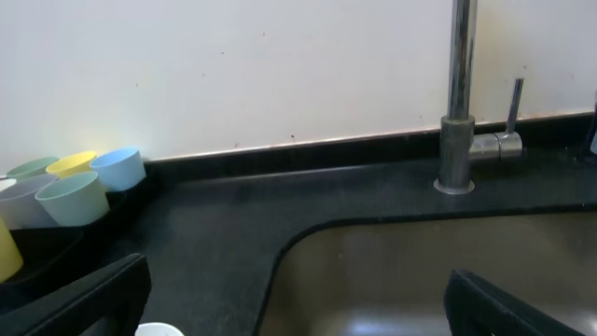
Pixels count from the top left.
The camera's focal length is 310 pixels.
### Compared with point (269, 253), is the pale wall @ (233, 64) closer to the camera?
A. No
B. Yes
A

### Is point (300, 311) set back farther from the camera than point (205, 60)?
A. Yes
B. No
B

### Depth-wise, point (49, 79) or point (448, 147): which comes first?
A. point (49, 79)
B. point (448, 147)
B

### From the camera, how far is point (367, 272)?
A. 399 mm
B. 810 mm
A

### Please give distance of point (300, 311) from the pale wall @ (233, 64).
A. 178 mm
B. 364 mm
B

